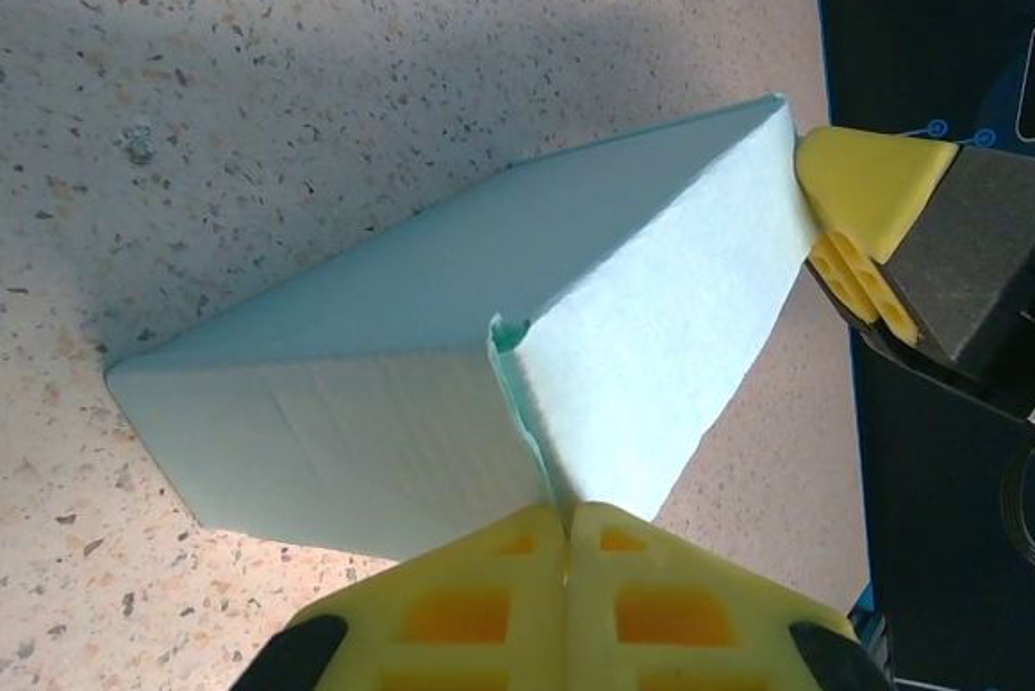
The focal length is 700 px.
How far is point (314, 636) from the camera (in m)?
0.061
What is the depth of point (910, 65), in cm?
69.6
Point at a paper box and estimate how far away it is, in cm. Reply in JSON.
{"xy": [543, 340], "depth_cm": 9.0}
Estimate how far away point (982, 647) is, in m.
0.633
